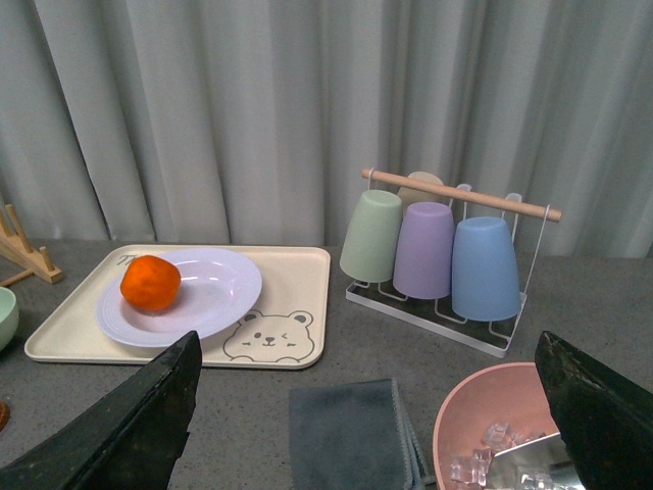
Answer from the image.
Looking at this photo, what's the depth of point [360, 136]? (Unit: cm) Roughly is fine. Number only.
65

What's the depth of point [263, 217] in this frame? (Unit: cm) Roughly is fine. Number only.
72

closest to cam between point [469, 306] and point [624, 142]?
point [469, 306]

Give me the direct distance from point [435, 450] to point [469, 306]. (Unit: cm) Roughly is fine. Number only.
22

